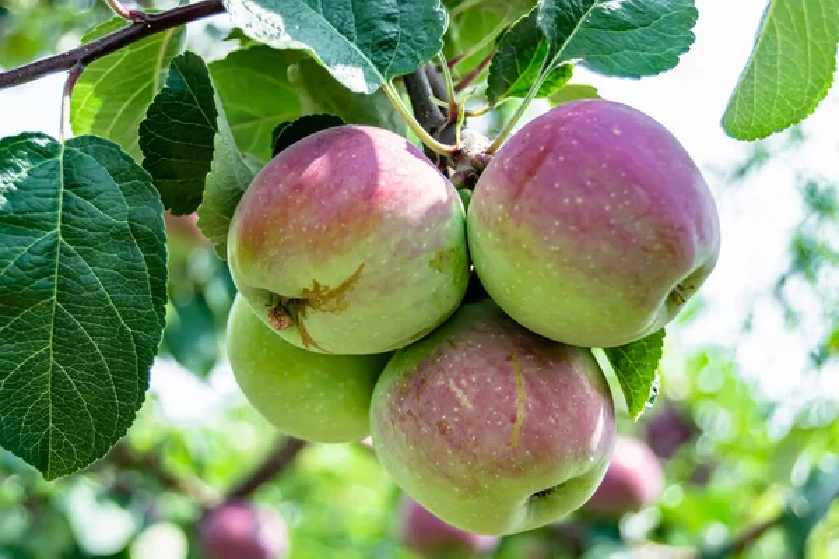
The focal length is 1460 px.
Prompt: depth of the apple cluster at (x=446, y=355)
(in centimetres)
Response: About 45.2 cm.

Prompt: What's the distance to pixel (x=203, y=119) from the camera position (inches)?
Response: About 18.9 in.

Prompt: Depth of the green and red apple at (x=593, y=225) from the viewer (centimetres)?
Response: About 41.7 cm.

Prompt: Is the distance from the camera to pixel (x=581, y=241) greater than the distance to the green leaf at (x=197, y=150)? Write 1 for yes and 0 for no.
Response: 0

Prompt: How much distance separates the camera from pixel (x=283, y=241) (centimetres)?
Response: About 43.4 cm.

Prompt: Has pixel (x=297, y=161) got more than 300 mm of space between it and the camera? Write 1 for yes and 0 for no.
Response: 1

